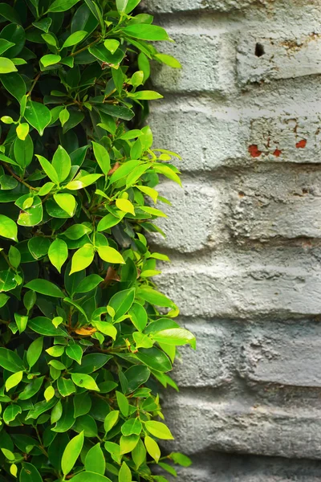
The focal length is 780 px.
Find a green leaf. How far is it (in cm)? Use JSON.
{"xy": [146, 32], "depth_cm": 76.8}
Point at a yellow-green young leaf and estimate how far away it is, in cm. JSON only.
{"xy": [71, 453], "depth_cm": 75.4}
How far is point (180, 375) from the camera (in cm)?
92.1
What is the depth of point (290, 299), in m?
0.889
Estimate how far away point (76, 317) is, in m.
0.796
